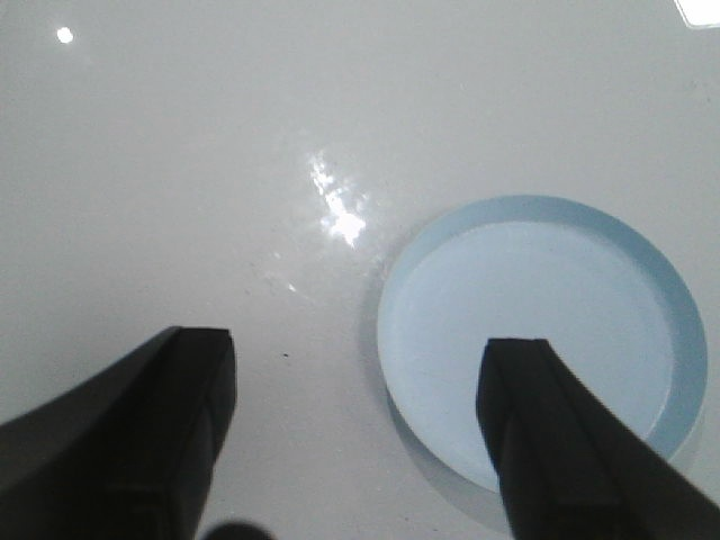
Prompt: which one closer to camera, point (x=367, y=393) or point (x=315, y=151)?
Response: Point (x=367, y=393).

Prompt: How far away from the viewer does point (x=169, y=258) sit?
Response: ~391 millimetres.

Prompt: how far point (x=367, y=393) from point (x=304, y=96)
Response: ~244 millimetres.

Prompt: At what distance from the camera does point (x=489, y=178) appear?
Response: ~396 millimetres.

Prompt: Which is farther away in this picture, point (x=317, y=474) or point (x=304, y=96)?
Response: Point (x=304, y=96).

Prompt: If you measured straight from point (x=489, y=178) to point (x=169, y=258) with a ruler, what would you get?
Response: ~235 millimetres.

